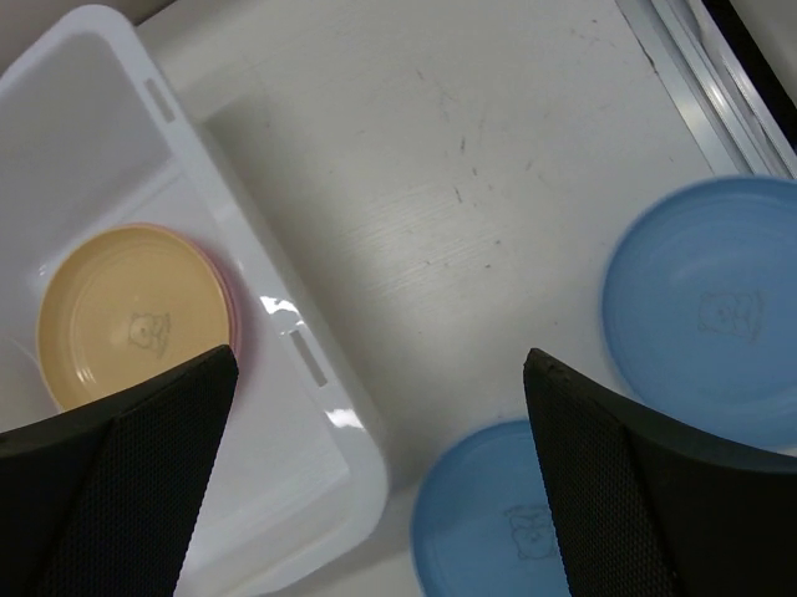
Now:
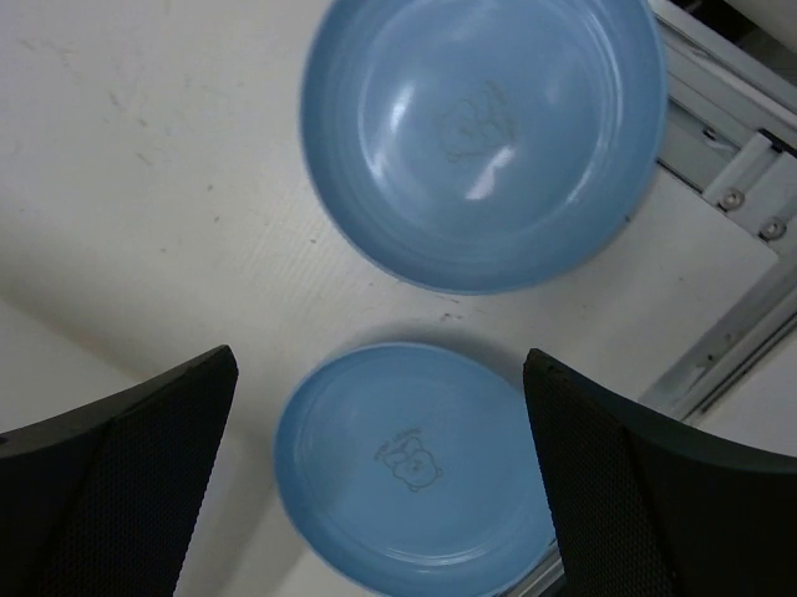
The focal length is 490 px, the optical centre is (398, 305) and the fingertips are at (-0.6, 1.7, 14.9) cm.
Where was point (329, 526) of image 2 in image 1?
[429, 551]
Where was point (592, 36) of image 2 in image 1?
out of view
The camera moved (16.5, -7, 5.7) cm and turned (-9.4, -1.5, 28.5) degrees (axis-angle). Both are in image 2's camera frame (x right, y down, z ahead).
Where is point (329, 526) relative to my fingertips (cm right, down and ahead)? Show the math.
In image 1: (429, 551)
Lens distortion: small
With the camera's turn undone = (429, 551) rotated by (9.4, 1.5, -28.5) degrees = (528, 417)
Parallax in x = 528 - 329 = 199 px
Pixels from centre = 528 - 398 = 130 px
Depth = (focal length * move right - pixels from centre * move ahead) / parallax = (490 * 16.5 - 130 * 5.7) / 199 = (8085 - 741) / 199 = 7344 / 199 = 36.9 cm
Right of the camera ≈ -5.3 cm
Down from the camera ≈ 16.8 cm
From the fingertips = (right, down, depth) - fingertips = (-5.3, 16.8, 36.9) - (-0.6, 1.7, 14.9) = (-4.7, 15.1, 22.0) cm
Is that point where the fingertips would close? no
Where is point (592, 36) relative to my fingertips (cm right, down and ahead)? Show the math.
In image 1: out of view, so can't triangulate
Depth by eye ≈ 25.9 cm
Right of the camera ≈ 10.4 cm
Down from the camera ≈ -14.5 cm
From the fingertips = (right, down, depth) - fingertips = (10.4, -14.5, 25.9) - (-0.6, 1.7, 14.9) = (11.0, -16.2, 11.0) cm
Is that point where the fingertips would close? no
